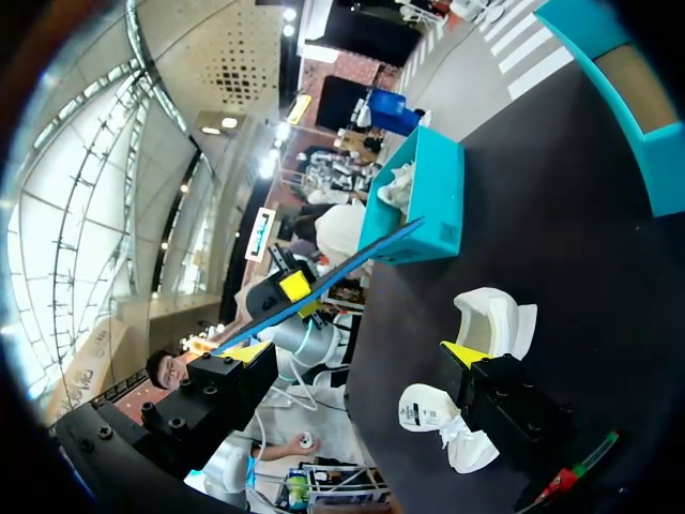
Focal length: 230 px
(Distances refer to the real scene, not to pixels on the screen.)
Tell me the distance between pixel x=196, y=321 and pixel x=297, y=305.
approx. 306.3 in
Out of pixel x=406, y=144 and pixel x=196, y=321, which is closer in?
pixel x=406, y=144
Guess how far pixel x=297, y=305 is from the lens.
approx. 6.9 in
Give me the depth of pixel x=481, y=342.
approx. 10.3 in
